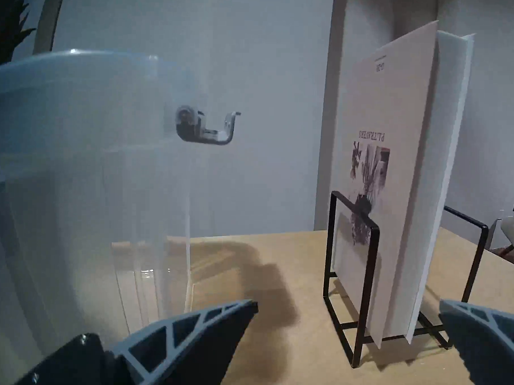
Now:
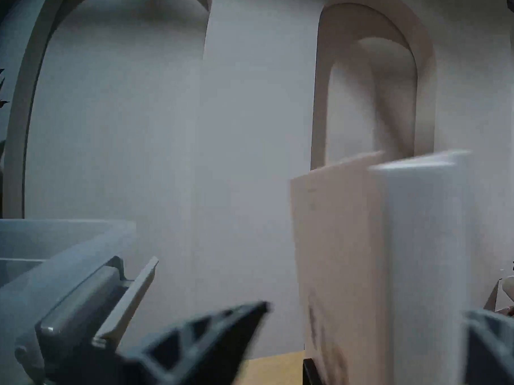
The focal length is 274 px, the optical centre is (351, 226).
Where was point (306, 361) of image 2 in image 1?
[331, 195]
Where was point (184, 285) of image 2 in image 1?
[203, 199]
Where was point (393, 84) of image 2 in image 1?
[412, 11]
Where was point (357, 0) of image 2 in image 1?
out of view
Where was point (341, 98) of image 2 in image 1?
[357, 23]
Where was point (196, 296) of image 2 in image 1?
[215, 208]
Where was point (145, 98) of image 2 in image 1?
[165, 19]
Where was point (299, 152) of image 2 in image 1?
[313, 74]
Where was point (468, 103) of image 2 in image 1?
[487, 38]
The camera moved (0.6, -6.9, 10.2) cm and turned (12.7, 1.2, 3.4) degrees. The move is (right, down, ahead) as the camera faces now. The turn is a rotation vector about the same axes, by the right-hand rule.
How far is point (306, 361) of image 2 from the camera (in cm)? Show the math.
Match in image 1: (331, 195)
Lens distortion: small
Without the rotation = (331, 195) rotated by (-12.7, -1.2, -3.4) degrees = (325, 257)
Disparity in y = 257 - 361 = -104 px
Pixels from centre = 257 - 226 = 31 px
Depth = (focal length · move down - pixels from centre · move ahead) / disparity = (274 · (-6.9) - 31 · 10.2) / (-104) = (-1890.6 - 316.2) / (-104) = -2206.8 / (-104) = 21.2 cm
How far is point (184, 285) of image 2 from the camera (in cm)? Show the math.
Match in image 1: (203, 199)
Lens distortion: too large to triangulate
Depth by eye ≈ 122.7 cm
